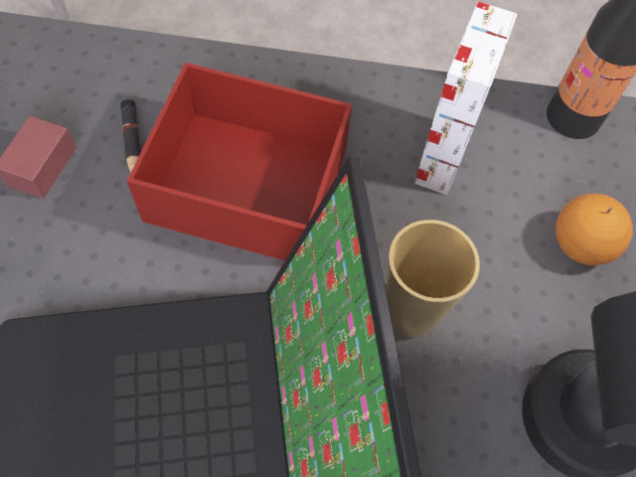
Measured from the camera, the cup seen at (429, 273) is 618 millimeters away.
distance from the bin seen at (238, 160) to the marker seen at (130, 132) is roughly 112 millimeters
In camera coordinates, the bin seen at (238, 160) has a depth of 706 millimeters.
